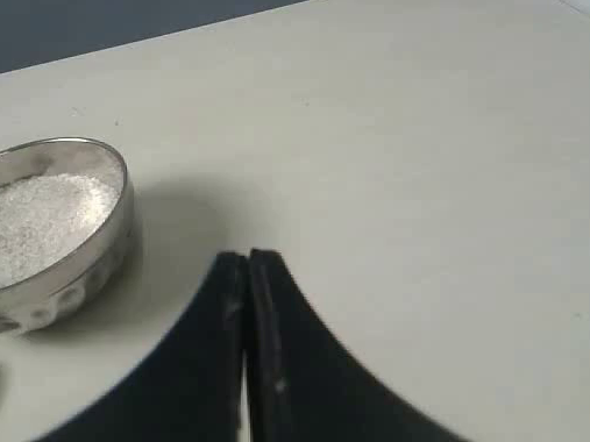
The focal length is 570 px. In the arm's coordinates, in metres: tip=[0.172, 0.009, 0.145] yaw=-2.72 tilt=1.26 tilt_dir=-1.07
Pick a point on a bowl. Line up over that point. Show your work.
Bowl: at (13, 234)
Spot straight below the gripper: below the picture
Error right in the picture ≈ -0.185 m
Error up in the picture ≈ 0.176 m
Picture right, in the arm's axes = (cos(yaw), sin(yaw)) = (cos(-2.72), sin(-2.72)) = (-0.912, -0.409)
Picture up, in the arm's axes = (-sin(yaw), cos(yaw)) = (0.409, -0.912)
Move = error right × picture right + error up × picture up = -0.185 × (-0.912, -0.409) + 0.176 × (0.409, -0.912) = (0.241, -0.085) m
Target = tip + move = (0.172, 0.009) + (0.241, -0.085) = (0.413, -0.076) m
Length of the move = √(0.241² + (-0.085)²) = 0.256 m
Already lined up (within 0.02 m)? 0.256 ≥ 0.02, so no
